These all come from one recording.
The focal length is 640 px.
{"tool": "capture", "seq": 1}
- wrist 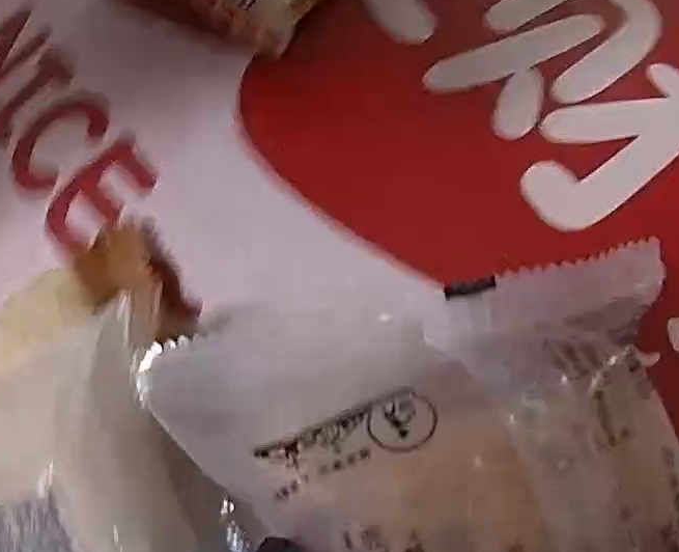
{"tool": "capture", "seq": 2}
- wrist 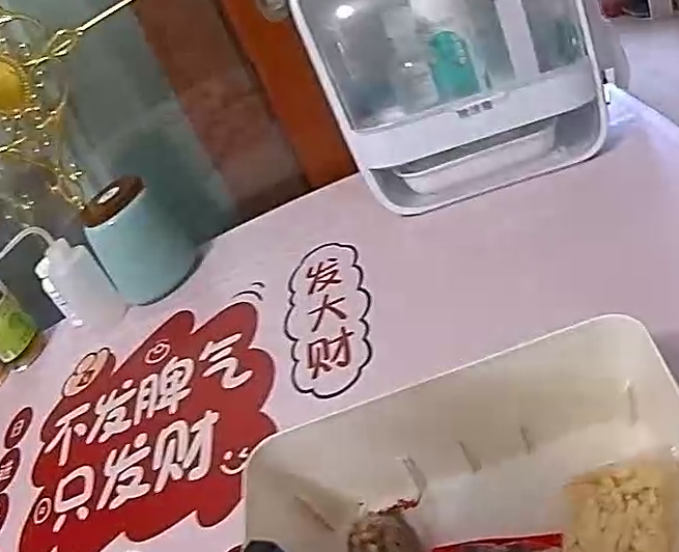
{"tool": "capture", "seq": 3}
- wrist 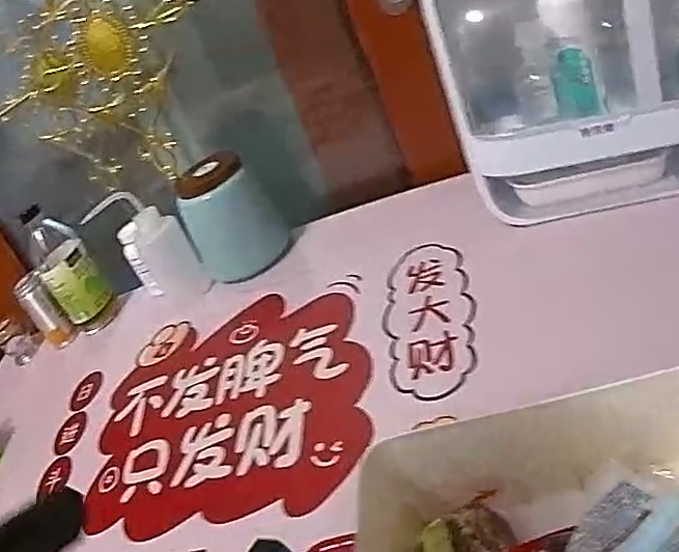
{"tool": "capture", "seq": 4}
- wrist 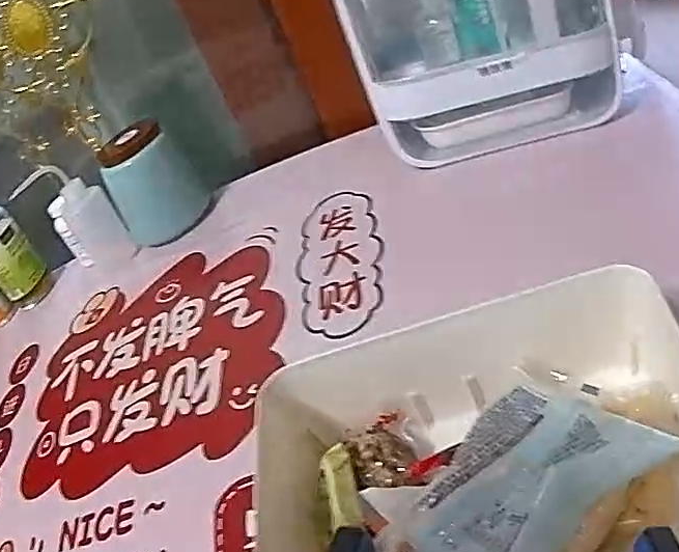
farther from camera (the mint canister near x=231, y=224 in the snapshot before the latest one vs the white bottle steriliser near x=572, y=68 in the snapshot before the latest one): The mint canister
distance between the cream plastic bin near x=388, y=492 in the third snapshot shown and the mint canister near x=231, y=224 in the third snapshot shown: 447 mm
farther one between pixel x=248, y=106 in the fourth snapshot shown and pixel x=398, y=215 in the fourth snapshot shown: Pixel x=248, y=106 in the fourth snapshot shown
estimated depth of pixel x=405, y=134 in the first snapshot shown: 159 mm
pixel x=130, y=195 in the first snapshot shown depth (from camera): 160 mm
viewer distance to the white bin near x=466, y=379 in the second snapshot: 350 mm
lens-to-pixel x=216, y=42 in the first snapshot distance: 169 mm
